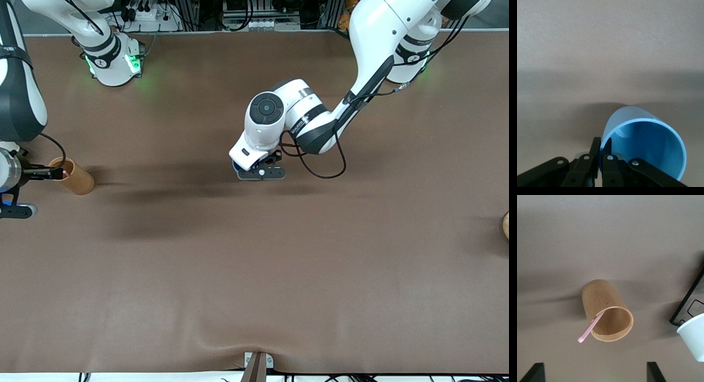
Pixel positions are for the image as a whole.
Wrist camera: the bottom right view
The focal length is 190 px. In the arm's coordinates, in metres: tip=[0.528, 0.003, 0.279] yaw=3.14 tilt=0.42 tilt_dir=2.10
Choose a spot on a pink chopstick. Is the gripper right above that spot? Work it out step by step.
Pink chopstick: at (593, 325)
Spot straight below the gripper: (572, 266)
Offset right in the image ≈ 0.015 m
Offset up in the image ≈ -0.046 m
Image right, in the arm's axes = (cos(yaw), sin(yaw)) = (cos(3.14), sin(3.14)) = (-1.000, 0.002)
Image up, in the arm's axes = (-sin(yaw), cos(yaw)) = (-0.002, -1.000)
Move = offset right × image right + offset up × image up = 0.015 × (-1.000, 0.002) + (-0.046) × (-0.002, -1.000) = (-0.015, 0.046) m
Goal = tip + move = (0.528, 0.003) + (-0.015, 0.046) = (0.513, 0.049) m
Distance to move = √((-0.015)² + 0.046²) = 0.048 m
Lined up (within 0.02 m)? 0.048 ≥ 0.02, so no
